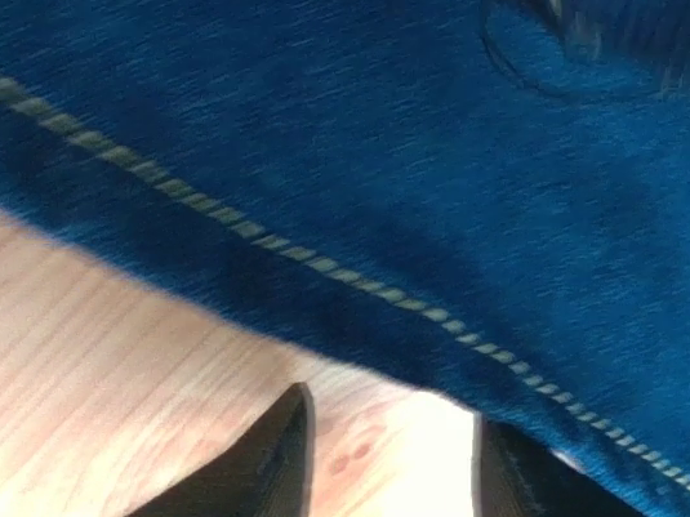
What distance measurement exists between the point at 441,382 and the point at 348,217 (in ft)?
0.117

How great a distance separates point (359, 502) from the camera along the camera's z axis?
171mm

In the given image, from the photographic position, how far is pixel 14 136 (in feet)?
0.401

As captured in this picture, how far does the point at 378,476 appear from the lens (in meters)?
0.169

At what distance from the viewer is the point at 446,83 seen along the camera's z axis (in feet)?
0.434

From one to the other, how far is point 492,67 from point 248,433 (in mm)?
68

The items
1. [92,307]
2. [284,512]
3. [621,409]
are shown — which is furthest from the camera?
[621,409]

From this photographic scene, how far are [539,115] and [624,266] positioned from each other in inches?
1.35

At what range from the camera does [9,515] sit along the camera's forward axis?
150mm

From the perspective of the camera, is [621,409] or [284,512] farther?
[621,409]

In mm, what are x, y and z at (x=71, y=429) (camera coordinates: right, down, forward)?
(-47, 30, 145)

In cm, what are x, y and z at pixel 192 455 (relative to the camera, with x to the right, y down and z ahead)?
(-2.8, 3.6, 15.5)

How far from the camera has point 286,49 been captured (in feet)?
0.406

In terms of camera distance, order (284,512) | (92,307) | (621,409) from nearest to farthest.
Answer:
(284,512), (92,307), (621,409)

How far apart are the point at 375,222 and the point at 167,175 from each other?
0.034 m

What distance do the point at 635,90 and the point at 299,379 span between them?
3.05 inches

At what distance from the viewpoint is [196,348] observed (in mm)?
145

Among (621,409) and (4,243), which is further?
(621,409)

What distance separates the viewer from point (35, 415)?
0.143m

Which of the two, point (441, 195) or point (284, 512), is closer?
point (284, 512)

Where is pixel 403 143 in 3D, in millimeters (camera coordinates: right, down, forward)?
(9, -18, 135)

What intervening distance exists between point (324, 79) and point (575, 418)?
0.078 meters

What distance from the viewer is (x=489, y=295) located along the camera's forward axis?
0.488 ft
